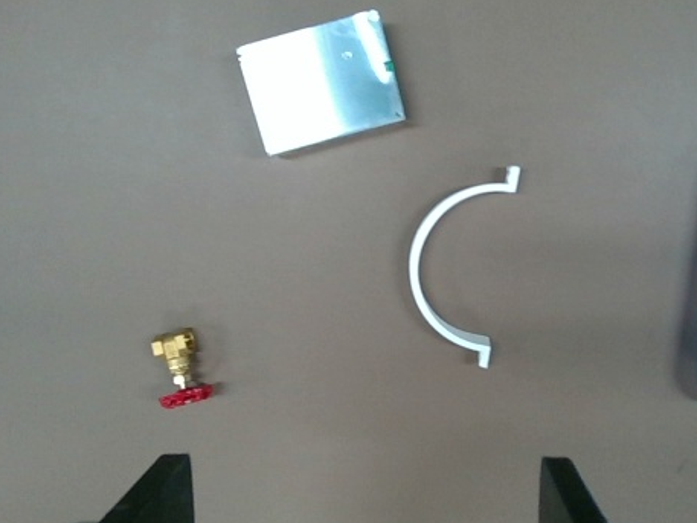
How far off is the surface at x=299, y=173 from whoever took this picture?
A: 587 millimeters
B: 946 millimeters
A
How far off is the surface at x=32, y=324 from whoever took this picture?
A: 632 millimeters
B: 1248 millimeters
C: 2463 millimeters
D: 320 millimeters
A
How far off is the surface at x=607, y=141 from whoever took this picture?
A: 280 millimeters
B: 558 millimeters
B
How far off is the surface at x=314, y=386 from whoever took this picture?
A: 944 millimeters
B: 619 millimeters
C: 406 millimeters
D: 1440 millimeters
B
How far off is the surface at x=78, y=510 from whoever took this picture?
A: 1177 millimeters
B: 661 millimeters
B
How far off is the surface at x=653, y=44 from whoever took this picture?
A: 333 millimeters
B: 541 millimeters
B
